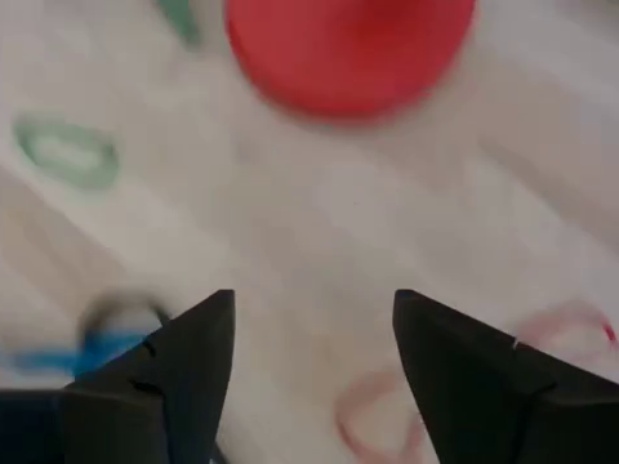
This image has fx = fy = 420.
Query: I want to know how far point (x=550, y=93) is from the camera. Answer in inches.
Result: 9.2 in
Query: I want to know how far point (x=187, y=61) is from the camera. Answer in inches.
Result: 10.4 in
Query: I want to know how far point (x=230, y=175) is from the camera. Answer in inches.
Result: 9.6 in
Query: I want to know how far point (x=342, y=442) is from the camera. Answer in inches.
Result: 8.3 in
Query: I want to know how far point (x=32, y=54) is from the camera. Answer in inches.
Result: 10.9 in
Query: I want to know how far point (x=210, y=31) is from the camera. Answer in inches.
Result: 10.5 in
